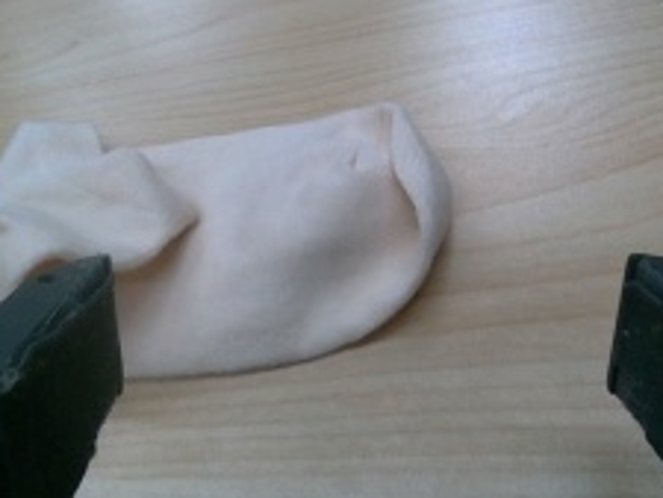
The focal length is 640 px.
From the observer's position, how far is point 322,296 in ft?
0.499

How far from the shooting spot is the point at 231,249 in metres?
0.165

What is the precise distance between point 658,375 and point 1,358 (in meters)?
0.080

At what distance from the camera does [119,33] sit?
0.854 ft

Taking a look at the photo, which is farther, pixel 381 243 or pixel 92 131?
pixel 92 131

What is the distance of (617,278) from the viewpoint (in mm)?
139

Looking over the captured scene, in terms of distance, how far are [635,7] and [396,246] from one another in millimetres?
114

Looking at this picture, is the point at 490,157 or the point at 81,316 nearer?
the point at 81,316

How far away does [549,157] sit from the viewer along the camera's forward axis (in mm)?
165

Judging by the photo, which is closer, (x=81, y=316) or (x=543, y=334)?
(x=81, y=316)

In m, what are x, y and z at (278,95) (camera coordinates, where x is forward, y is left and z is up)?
(0.207, 0.017, 0.049)

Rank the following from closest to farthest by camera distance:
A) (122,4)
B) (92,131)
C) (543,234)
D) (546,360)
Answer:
1. (546,360)
2. (543,234)
3. (92,131)
4. (122,4)

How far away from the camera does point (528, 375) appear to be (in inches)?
5.08

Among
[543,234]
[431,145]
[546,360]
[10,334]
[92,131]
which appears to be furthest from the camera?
[92,131]

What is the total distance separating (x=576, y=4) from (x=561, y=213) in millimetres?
90

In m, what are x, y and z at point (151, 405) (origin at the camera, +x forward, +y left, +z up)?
(0.142, 0.040, -0.035)

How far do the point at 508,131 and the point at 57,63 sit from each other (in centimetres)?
18.3

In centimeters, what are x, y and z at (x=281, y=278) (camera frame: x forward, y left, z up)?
(15.8, 1.2, -0.7)

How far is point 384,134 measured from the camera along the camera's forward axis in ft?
0.571

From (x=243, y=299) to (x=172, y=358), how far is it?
0.022 m

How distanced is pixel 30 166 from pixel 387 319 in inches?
4.71

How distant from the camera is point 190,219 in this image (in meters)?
0.170

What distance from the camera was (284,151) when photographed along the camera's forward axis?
0.182 metres
